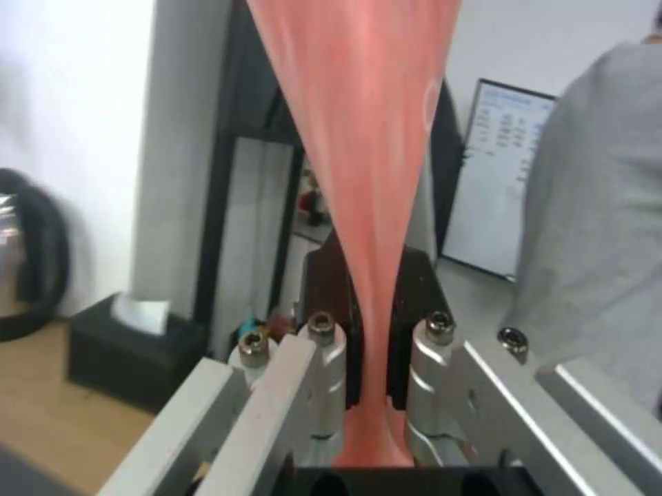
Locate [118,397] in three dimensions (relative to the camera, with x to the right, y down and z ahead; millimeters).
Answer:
(-372, 197, 575)

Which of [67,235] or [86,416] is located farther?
[67,235]

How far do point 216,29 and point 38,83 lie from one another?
409mm

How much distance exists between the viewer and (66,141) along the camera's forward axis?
0.73 m

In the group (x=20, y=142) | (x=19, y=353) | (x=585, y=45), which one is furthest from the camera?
(x=585, y=45)

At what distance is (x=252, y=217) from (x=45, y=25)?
1.715 feet

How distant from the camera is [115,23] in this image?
0.66m

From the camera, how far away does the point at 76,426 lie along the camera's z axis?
20.37 inches

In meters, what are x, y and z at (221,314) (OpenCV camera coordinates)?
(-0.255, 0.116, 0.762)

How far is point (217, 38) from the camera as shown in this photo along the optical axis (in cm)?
71.8

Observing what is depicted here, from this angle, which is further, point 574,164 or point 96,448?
point 574,164

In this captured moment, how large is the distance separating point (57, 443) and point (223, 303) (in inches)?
13.47

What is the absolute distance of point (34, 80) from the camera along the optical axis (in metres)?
0.73

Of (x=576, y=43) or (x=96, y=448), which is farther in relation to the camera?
(x=576, y=43)

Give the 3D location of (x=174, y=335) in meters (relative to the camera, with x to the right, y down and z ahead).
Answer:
(-0.292, 0.124, 0.616)

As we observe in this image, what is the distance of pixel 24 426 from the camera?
1.619 ft

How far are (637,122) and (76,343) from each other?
3.252 ft

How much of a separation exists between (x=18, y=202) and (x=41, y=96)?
230mm

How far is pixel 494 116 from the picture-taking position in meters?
1.69

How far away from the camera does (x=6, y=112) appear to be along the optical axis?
75.5 centimetres

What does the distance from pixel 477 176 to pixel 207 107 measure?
1558mm

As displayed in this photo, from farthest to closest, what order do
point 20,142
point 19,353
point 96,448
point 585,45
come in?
point 585,45 → point 20,142 → point 19,353 → point 96,448

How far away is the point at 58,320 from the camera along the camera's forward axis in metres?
0.70
